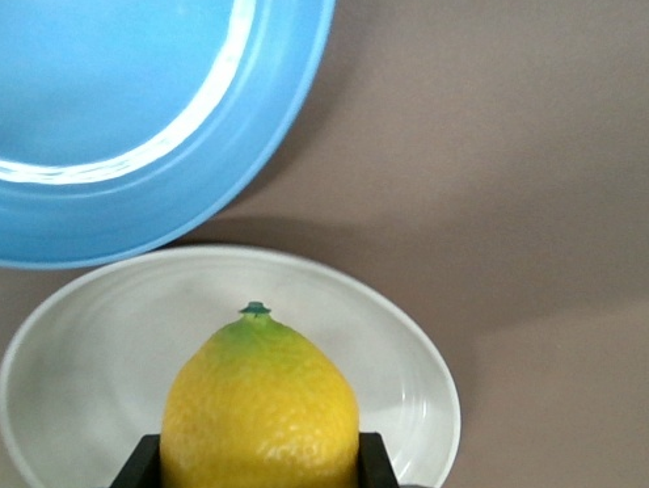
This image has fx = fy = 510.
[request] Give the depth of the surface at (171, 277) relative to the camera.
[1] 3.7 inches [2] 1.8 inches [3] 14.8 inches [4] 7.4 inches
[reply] [4] 7.4 inches
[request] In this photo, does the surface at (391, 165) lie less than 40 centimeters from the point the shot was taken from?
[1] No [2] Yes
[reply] [2] Yes
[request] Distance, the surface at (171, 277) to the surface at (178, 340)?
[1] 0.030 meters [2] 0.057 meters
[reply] [1] 0.030 meters
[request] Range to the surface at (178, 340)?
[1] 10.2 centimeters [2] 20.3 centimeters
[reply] [2] 20.3 centimeters
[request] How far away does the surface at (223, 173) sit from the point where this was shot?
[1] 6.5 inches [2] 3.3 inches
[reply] [1] 6.5 inches
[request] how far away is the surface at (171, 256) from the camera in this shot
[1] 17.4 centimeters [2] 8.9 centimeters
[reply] [1] 17.4 centimeters
